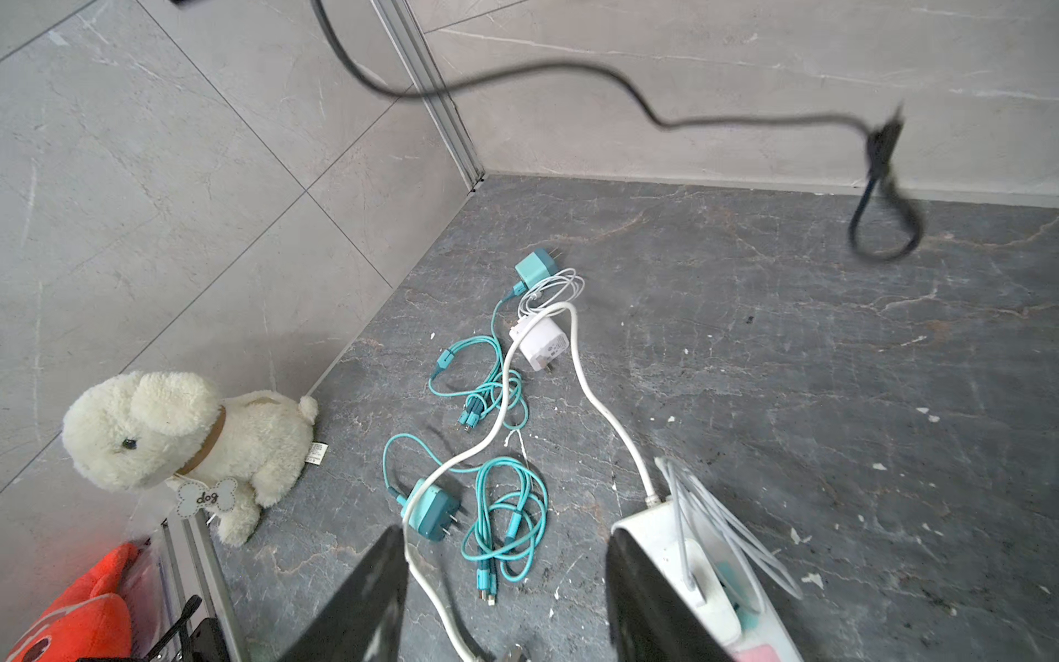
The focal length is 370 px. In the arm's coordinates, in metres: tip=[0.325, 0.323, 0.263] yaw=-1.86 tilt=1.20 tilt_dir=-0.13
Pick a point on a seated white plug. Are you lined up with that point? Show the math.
Seated white plug: pixel (696, 565)
Going straight down, the gripper lands at: (642, 626)
Gap right in the picture ≈ 0.045 m
Gap up in the picture ≈ 0.024 m
Picture right, in the arm's axes = (cos(yaw), sin(yaw)) = (cos(-1.86), sin(-1.86)) = (-0.285, -0.958)
Picture up, in the arm's axes = (-sin(yaw), cos(yaw)) = (0.958, -0.285)
Move = gap right × picture right + gap up × picture up = 0.045 × (-0.285, -0.958) + 0.024 × (0.958, -0.285) = (0.010, -0.050) m
Target = tip + move = (0.325, 0.323) + (0.010, -0.050) = (0.335, 0.273) m
Length of the move = √(0.010² + (-0.050)²) = 0.051 m
Lined up (within 0.02 m)? 0.051 ≥ 0.02, so no
